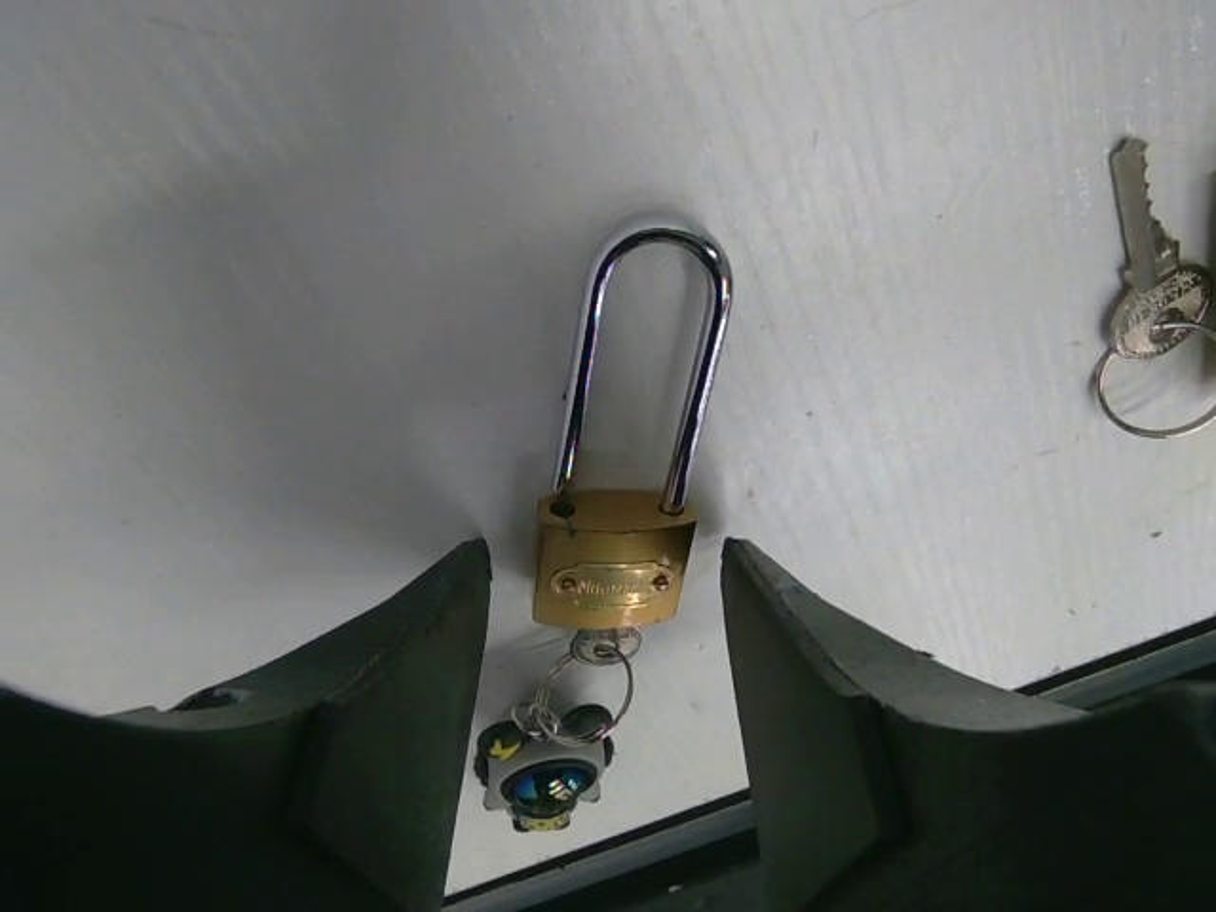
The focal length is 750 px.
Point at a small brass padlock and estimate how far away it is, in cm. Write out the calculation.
Position in the image: (614, 546)
Endpoints: (564, 418), (695, 439)
Size in pixels = √((695 − 564)² + (439 − 418)²) = 133 px
Real size ≈ 2.4 cm
Distance from the camera = focal length × real size ÷ size in pixels = 750 × 2.4 ÷ 133 = 13.5 cm
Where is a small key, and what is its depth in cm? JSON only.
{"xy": [1171, 289], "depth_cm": 13.2}
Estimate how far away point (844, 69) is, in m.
0.105
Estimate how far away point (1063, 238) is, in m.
0.125
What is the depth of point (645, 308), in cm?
12.1
